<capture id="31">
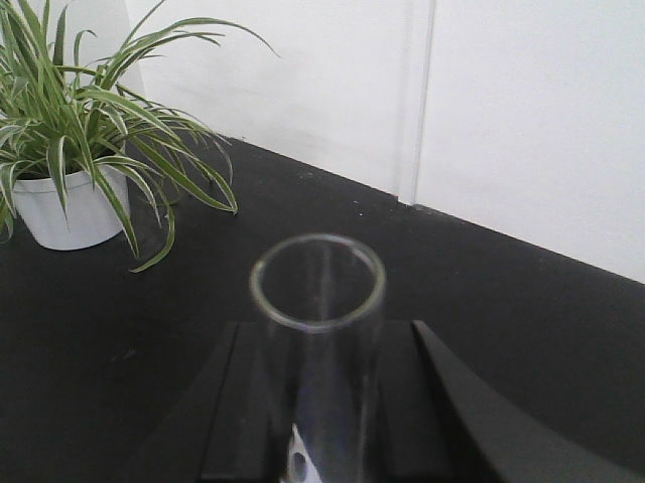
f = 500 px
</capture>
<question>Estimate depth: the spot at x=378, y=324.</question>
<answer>about 0.092 meters</answer>
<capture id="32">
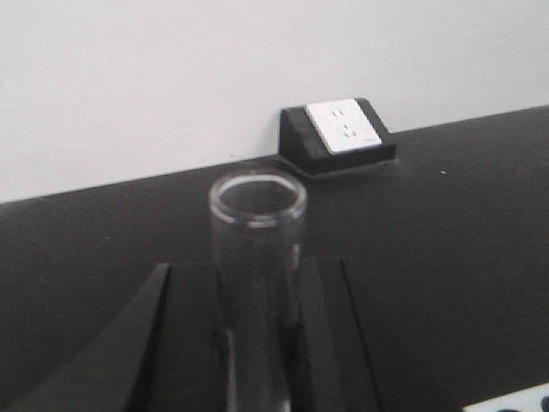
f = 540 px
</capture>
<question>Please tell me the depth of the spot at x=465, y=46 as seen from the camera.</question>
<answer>about 0.896 meters</answer>
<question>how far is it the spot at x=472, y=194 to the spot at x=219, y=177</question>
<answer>about 0.321 meters</answer>
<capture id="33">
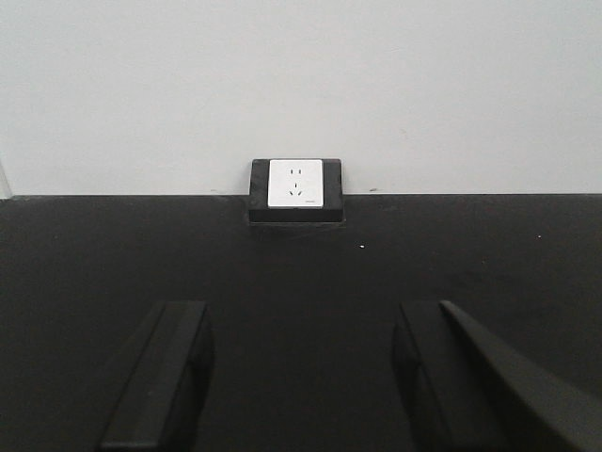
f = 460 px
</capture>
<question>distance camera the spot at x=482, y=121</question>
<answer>about 0.730 meters</answer>
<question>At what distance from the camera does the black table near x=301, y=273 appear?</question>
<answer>about 0.619 meters</answer>
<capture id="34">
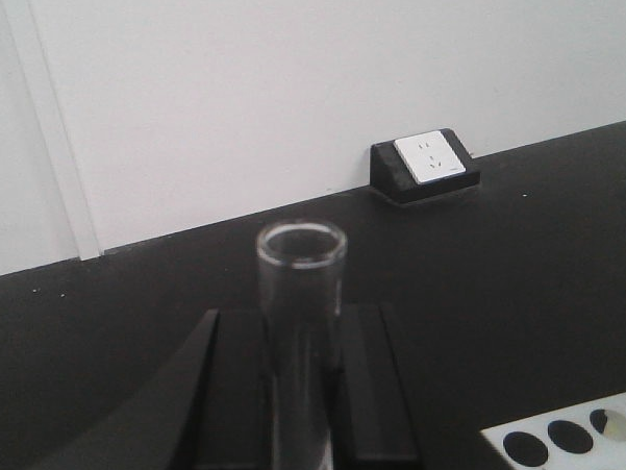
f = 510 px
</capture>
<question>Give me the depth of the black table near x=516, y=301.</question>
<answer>about 0.558 meters</answer>
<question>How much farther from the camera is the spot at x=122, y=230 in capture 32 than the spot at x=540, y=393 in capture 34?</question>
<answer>0.131 meters</answer>
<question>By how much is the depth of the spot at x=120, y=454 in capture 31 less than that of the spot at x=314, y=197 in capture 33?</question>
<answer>0.246 meters</answer>
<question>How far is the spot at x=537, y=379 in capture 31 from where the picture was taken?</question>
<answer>about 0.542 meters</answer>
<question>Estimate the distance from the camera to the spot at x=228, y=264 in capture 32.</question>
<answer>about 0.092 meters</answer>
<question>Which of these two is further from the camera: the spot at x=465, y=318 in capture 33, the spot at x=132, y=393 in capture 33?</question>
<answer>the spot at x=465, y=318 in capture 33</answer>
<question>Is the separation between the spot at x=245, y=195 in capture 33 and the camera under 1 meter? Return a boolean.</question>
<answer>true</answer>
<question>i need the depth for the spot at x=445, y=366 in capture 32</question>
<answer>about 0.427 meters</answer>
